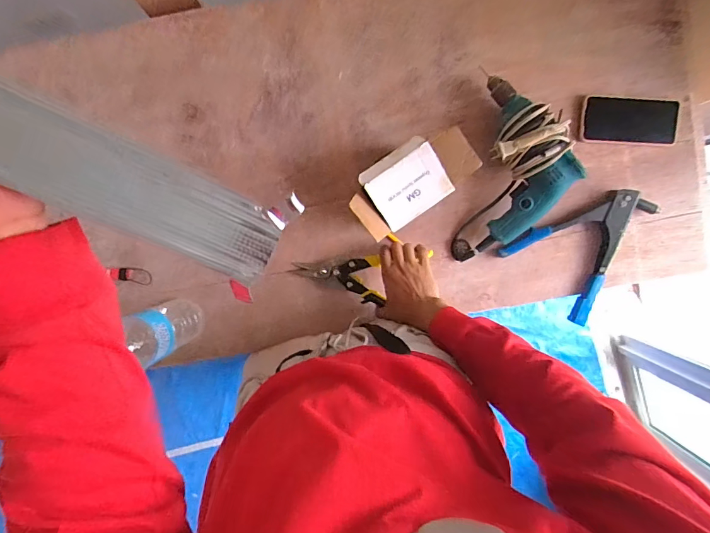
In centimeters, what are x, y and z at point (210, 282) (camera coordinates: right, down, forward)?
(-26.0, 2.9, 74.4)

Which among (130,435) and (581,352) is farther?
(581,352)

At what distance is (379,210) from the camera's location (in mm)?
632

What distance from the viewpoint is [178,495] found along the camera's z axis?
1.065ft

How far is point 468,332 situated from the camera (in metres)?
0.519

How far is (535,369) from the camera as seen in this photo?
0.419 m

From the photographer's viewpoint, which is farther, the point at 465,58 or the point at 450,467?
the point at 465,58

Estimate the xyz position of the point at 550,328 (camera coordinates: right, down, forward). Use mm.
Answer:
(723, 231, 1513)

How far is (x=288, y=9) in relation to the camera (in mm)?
701

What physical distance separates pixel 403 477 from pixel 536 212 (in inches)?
19.51

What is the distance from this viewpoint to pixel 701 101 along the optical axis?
2.639 ft

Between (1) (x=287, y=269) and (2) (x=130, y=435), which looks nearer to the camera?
(2) (x=130, y=435)

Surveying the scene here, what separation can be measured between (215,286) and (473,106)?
552mm

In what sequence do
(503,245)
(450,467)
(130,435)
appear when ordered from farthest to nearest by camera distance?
1. (503,245)
2. (450,467)
3. (130,435)

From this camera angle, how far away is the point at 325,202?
2.422 ft

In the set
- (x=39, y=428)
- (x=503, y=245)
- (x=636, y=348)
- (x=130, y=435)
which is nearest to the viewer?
(x=39, y=428)

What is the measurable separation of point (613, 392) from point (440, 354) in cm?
137.1

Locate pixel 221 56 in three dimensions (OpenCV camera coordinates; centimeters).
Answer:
(-23.3, -36.6, 71.7)

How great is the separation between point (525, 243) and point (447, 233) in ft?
0.452

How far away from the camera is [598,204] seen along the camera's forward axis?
709 millimetres

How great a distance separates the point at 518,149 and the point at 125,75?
68.0 centimetres

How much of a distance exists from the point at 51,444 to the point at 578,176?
2.297 feet

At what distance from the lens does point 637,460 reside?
312 mm
